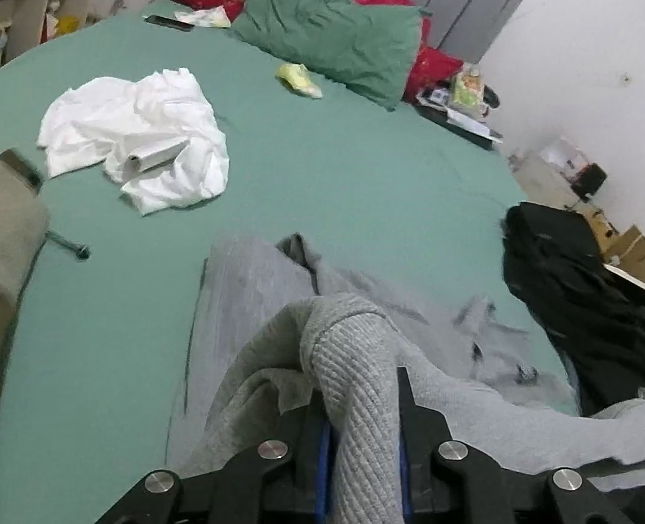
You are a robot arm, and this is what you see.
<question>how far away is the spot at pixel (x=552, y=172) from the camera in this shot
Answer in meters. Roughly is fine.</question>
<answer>1.75</answer>
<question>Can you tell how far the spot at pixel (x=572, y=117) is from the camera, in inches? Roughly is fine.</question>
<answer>68</answer>
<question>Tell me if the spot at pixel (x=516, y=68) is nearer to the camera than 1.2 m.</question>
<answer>no</answer>
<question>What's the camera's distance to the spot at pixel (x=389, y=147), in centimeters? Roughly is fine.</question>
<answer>84</answer>
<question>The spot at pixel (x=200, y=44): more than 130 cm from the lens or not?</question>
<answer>no</answer>
